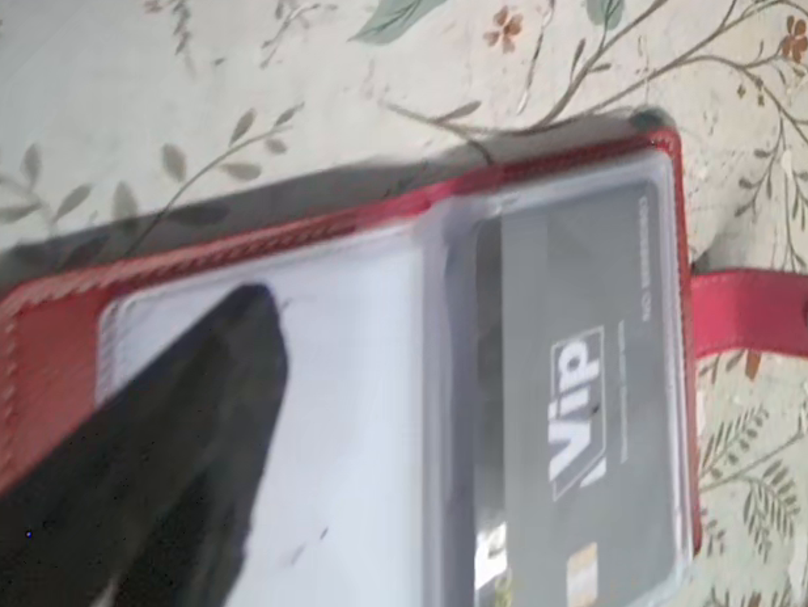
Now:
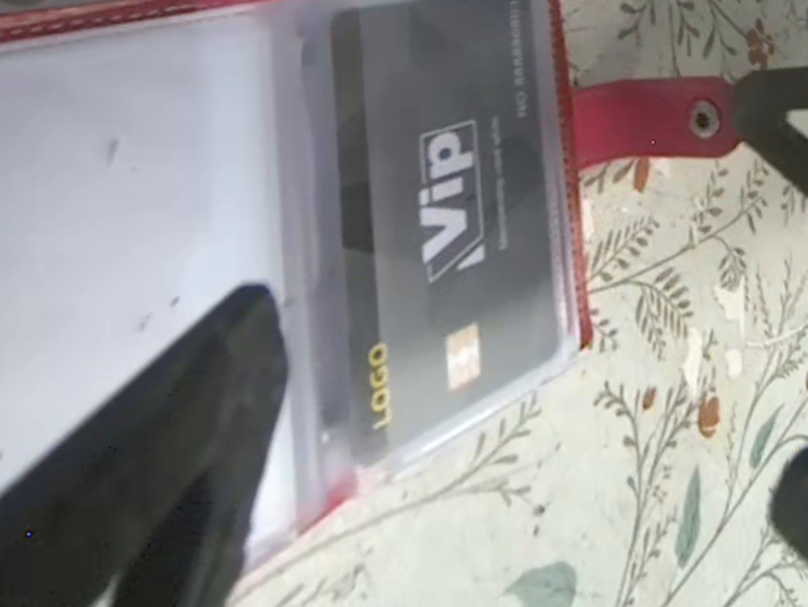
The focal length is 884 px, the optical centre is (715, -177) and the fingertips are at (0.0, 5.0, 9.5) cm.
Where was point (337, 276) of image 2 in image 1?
[469, 494]
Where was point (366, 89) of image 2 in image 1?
[504, 301]
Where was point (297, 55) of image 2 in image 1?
[443, 268]
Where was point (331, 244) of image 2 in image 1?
[465, 462]
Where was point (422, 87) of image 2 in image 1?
[556, 296]
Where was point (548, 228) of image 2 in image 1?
[667, 435]
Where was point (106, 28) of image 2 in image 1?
[279, 254]
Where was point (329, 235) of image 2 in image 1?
[463, 454]
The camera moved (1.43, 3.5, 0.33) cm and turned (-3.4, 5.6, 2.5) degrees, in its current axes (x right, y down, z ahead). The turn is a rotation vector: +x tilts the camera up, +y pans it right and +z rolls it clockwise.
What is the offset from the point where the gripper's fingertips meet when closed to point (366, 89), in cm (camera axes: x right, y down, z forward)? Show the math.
Same point in image 1: (504, 301)
Lens distortion: small, but non-square pixels can throw off triangulation
Estimated depth ~ 19.1 cm
Right of the camera ~ -7.6 cm
Down from the camera ~ 5.4 cm
From the fingertips = (right, down, depth) - fingertips = (-7.6, 5.4, 19.1) - (0.0, 5.0, 9.5) = (-7.6, 0.4, 9.6) cm
Between the fingers? no
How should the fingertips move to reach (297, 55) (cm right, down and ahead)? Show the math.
Same point in image 1: (443, 268)
Lens distortion: small, but non-square pixels can throw off triangulation
Estimated depth ~ 18.0 cm
Right of the camera ~ -8.5 cm
Down from the camera ~ 4.4 cm
From the fingertips = (right, down, depth) - fingertips = (-8.5, 4.4, 18.0) - (0.0, 5.0, 9.5) = (-8.5, -0.6, 8.5) cm
Between the fingers? no
